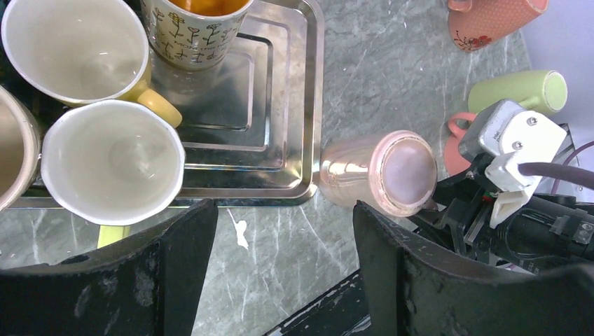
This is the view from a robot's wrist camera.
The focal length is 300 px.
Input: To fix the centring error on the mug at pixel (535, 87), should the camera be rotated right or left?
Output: right
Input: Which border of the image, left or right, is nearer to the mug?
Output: right
